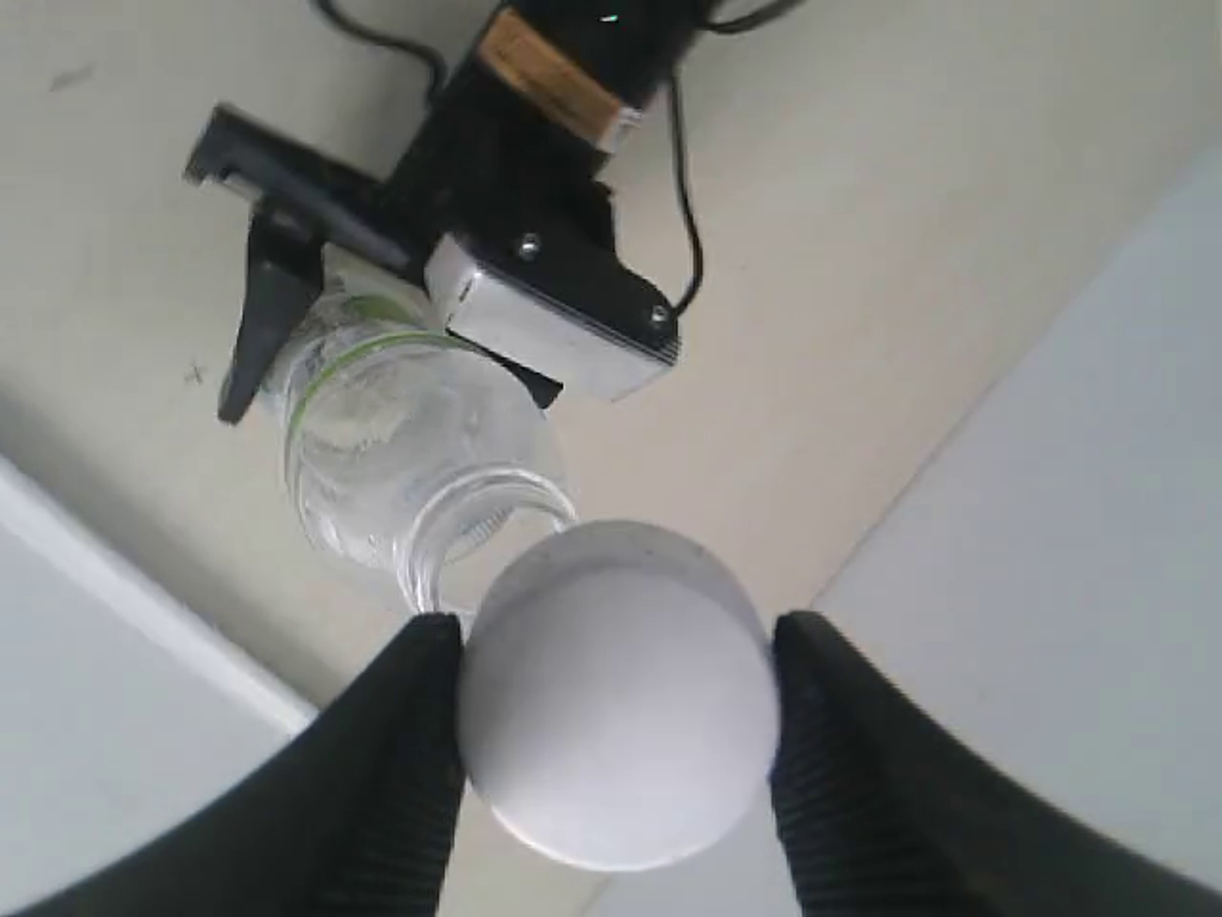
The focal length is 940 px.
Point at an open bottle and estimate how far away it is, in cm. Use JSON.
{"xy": [413, 447], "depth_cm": 22.3}
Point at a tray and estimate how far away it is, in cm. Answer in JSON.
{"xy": [1068, 574], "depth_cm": 51.1}
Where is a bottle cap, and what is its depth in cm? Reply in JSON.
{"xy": [615, 694], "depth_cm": 9.8}
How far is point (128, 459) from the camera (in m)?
0.358
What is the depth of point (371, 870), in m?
0.076
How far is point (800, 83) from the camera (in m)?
0.481
